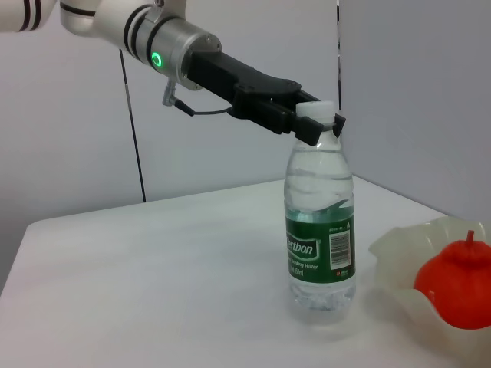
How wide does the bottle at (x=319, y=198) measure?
around 6.1 cm
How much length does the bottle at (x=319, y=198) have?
around 19.0 cm
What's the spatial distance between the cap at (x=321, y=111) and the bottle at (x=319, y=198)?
around 7.5 cm
